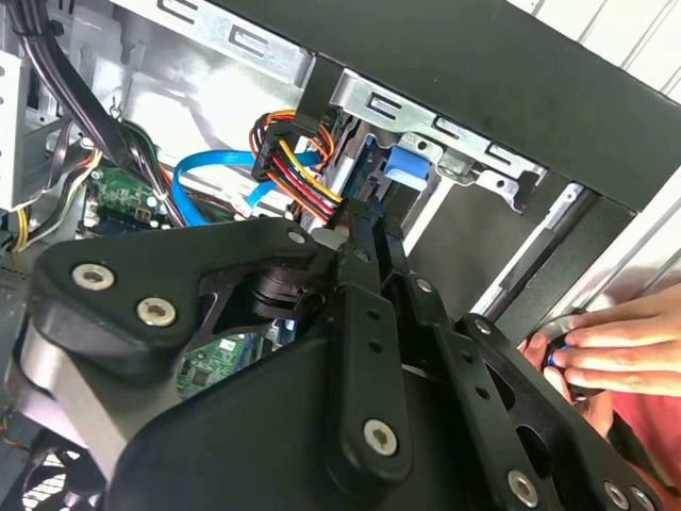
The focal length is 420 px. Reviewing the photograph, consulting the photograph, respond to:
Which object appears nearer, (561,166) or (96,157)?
(561,166)

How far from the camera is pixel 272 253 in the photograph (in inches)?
3.94

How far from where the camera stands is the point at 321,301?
114mm

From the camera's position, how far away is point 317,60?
133 millimetres

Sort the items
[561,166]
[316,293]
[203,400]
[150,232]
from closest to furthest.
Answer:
[203,400] → [150,232] → [316,293] → [561,166]

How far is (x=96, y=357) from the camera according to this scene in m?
0.065

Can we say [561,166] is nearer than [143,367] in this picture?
No

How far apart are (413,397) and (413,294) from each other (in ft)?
0.131

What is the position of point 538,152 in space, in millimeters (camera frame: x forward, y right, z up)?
(145, 69, 35)

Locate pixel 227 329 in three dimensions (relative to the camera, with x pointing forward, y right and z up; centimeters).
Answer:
(10.2, -2.7, -1.8)

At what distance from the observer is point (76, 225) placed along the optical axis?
342mm

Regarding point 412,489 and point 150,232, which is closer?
point 412,489

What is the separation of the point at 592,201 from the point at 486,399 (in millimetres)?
109

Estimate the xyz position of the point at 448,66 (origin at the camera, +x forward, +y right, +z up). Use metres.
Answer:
(0.131, 0.034, 0.058)

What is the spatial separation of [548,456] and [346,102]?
11.4 centimetres

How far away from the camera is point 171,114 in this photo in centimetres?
30.6

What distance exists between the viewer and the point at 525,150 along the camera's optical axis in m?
0.145

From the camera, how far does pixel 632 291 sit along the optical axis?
0.398m

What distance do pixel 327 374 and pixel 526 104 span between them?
0.112 meters

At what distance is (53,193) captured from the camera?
32.6 centimetres

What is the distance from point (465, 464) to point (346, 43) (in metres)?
0.116

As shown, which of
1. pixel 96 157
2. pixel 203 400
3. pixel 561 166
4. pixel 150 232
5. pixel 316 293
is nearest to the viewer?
pixel 203 400

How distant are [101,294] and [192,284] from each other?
0.052ft
